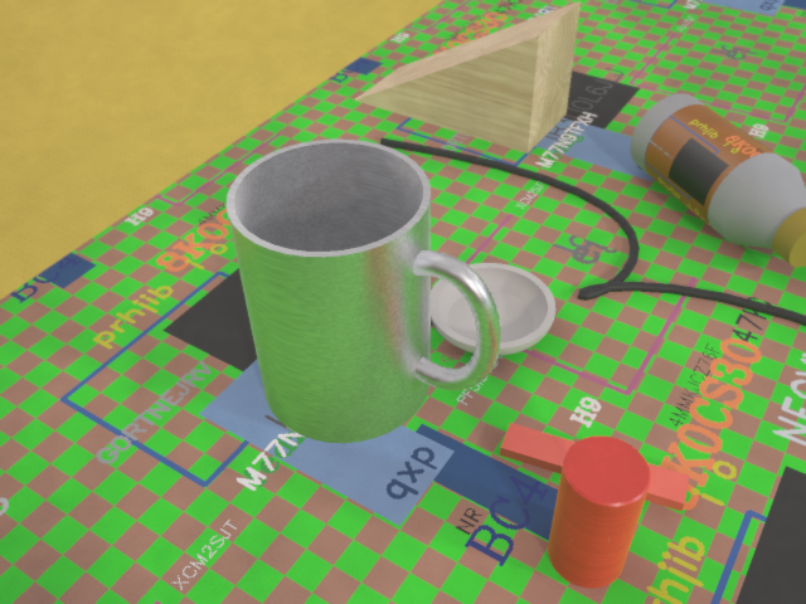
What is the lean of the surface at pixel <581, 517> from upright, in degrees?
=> 0
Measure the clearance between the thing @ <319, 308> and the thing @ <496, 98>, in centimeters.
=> 18.9
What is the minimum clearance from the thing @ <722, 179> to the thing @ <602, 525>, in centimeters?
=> 18.9
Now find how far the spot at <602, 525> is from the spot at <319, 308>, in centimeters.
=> 13.0
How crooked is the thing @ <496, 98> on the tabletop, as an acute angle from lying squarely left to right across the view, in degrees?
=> 33
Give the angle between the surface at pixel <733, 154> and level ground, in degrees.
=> 22
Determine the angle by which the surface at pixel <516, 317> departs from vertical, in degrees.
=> 90
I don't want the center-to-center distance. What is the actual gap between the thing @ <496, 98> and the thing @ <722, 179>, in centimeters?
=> 6.5
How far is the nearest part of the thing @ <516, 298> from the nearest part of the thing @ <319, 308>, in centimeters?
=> 0.8
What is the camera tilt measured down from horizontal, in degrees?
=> 42
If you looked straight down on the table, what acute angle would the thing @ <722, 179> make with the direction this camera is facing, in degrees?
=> 22
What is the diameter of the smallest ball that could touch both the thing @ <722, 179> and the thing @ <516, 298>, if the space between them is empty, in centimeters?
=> 11.0
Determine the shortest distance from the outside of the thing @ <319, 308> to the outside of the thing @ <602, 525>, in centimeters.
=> 5.3
